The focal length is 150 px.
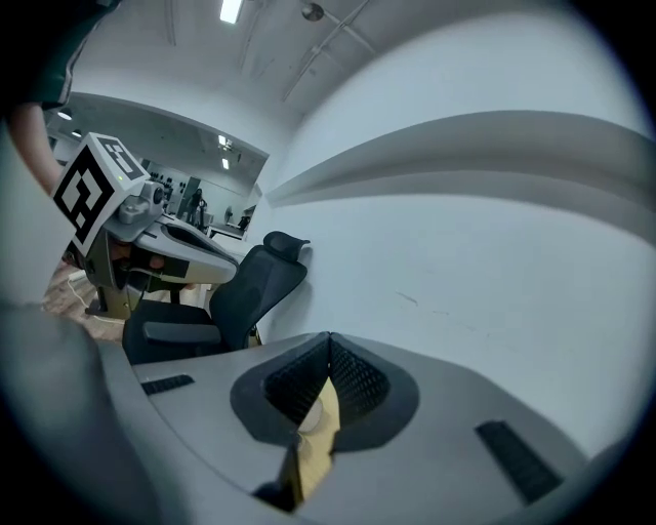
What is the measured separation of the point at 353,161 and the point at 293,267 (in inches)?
23.10

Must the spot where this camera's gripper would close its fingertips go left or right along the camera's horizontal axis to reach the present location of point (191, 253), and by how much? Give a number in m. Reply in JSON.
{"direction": "left", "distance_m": 0.119}

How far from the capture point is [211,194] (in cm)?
473.0

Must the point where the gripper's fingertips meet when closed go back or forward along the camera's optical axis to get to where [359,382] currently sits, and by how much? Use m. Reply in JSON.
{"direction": "back", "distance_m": 0.029}

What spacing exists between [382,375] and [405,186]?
23.87 inches

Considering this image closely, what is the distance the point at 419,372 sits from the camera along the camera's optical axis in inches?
2.44

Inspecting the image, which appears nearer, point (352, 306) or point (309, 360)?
point (309, 360)

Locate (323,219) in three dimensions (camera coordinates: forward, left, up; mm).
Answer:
(881, 41, 251)

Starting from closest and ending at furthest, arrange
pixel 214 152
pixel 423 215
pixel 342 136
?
pixel 423 215 → pixel 342 136 → pixel 214 152

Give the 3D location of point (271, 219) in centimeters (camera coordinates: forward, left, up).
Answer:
(187.9, 75.7, 55.5)

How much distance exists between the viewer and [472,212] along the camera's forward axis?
0.319 m

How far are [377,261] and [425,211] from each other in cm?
22.9

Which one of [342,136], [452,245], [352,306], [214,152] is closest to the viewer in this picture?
[452,245]

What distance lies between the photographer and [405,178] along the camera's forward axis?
50.8 cm

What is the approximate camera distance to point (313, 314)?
737 mm

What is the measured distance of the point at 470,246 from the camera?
0.313 m

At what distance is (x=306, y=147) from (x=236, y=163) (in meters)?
5.103

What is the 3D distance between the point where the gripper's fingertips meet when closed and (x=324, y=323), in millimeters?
594

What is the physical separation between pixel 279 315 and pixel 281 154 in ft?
7.517

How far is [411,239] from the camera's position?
1.479 ft

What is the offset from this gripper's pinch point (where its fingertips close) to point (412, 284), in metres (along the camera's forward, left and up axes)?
(0.311, -0.244, -0.008)

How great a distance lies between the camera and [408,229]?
1.530 feet

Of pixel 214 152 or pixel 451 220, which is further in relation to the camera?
pixel 214 152

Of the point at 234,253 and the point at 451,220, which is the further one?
the point at 234,253

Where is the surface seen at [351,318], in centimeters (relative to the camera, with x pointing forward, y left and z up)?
(55.8, -7.7, -20.5)

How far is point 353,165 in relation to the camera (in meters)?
0.675

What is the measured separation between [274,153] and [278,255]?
2025 mm
